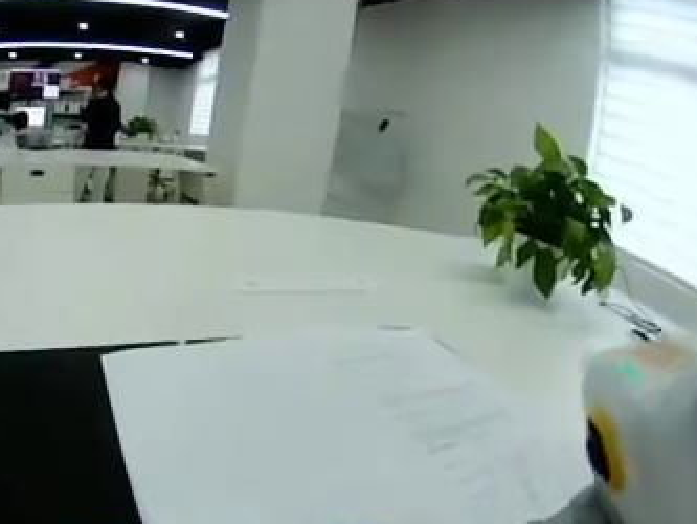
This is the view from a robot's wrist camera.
- Pick the nearer of the potted plant located at x=551, y=214 and the page located at x=331, y=445.
= page
- Pick the nearer of the folder located at x=28, y=445 and the surface at x=237, y=114.
= folder located at x=28, y=445
- Pick the nearer of the surface at x=492, y=210 and the surface at x=440, y=74.
= surface at x=492, y=210
- Pick the nearer of the surface at x=405, y=80 and the surface at x=262, y=219.
= surface at x=262, y=219
- Pick the nearer of the surface at x=195, y=116 and the surface at x=386, y=122.
= surface at x=386, y=122
